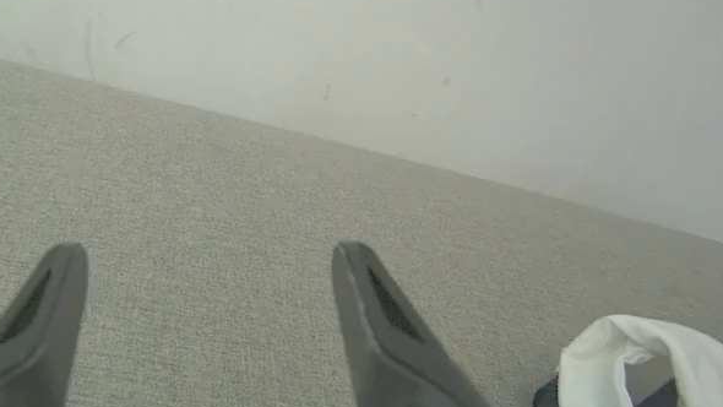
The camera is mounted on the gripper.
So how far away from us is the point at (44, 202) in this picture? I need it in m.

0.290m

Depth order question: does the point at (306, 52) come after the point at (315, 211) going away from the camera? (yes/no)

Yes

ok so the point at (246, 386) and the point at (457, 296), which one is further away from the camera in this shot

The point at (457, 296)

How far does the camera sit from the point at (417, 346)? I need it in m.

0.086m

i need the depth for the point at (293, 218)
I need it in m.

0.362m

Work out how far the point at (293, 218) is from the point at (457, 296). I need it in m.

0.101m

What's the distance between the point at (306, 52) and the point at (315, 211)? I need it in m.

0.307m

